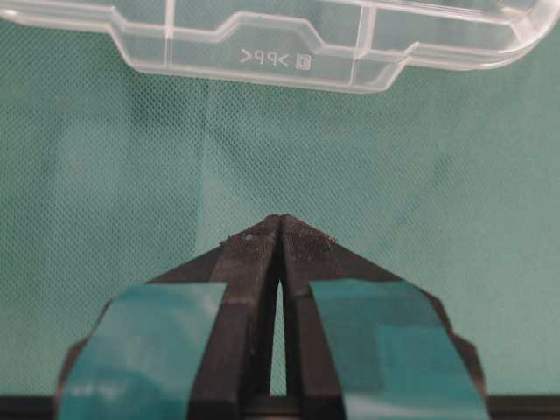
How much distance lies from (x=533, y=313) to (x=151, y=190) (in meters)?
0.17

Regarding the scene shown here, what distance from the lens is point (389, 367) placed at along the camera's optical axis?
0.07 m

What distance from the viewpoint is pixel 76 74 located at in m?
0.18

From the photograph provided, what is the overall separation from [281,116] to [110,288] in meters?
0.09

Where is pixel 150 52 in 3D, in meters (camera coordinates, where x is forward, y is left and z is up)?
(0.182, 0.039, 0.050)

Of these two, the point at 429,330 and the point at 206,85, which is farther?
the point at 206,85

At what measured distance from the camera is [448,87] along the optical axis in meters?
0.21

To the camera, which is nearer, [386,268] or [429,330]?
[429,330]

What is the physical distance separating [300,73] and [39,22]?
0.09m

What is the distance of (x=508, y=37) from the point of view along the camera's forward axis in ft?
0.64

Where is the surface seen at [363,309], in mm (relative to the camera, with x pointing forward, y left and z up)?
(81, -14, -15)

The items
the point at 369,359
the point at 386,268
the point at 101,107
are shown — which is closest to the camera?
the point at 369,359

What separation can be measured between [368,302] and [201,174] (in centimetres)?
12.3

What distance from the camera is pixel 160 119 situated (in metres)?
0.19

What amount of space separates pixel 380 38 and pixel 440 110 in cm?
3.7

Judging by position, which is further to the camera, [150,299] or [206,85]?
[206,85]

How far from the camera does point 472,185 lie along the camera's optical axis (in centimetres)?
21.9

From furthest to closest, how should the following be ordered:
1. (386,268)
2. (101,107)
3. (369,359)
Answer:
(386,268)
(101,107)
(369,359)

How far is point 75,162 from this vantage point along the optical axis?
0.19m

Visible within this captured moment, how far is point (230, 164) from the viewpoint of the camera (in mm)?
198

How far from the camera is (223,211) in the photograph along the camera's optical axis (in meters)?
0.20

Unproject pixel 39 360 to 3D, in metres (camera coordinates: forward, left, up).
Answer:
(0.203, 0.085, -0.056)

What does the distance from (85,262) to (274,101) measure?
0.09 m
